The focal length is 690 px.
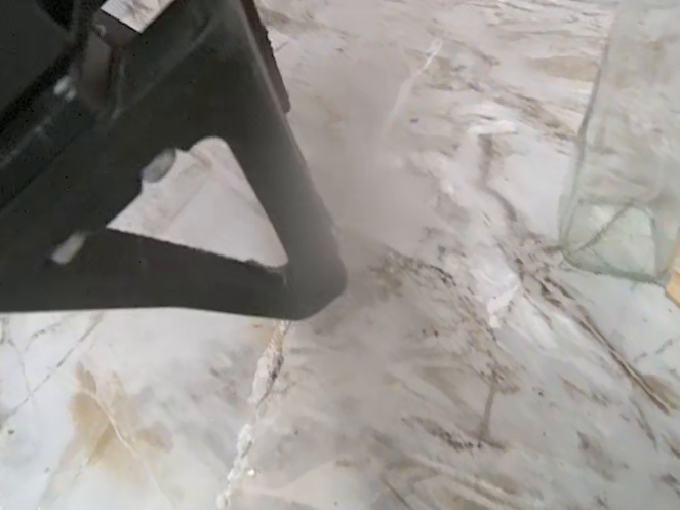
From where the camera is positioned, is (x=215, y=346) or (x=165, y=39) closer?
(x=165, y=39)

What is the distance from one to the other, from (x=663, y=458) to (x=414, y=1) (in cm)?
35.5

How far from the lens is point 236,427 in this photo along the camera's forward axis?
0.293 metres

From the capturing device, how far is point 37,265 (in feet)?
0.376

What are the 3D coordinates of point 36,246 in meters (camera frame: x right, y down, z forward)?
(-0.049, -0.002, 0.111)

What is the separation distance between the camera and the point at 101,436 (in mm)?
289

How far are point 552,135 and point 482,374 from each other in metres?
0.171

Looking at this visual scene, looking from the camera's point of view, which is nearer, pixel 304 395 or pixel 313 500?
pixel 313 500

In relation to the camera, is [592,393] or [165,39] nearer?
[165,39]

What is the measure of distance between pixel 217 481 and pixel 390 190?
175 mm

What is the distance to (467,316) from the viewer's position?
332 millimetres

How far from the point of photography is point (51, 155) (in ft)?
0.330

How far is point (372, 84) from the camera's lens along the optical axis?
17.62 inches

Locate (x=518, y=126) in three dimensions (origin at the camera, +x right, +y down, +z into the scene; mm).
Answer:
(110, -75, 423)

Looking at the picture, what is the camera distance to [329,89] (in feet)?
1.458

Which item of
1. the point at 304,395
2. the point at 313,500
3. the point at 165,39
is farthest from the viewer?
the point at 304,395

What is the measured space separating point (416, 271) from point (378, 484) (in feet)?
0.345

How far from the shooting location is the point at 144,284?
0.430ft

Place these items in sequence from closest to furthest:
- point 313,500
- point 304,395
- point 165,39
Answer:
point 165,39 → point 313,500 → point 304,395

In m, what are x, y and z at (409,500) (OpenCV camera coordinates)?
(0.026, 0.086, 0.275)

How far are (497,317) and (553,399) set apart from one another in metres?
0.044

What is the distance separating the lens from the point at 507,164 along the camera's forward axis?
1.315 ft

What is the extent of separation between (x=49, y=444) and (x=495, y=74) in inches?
13.33
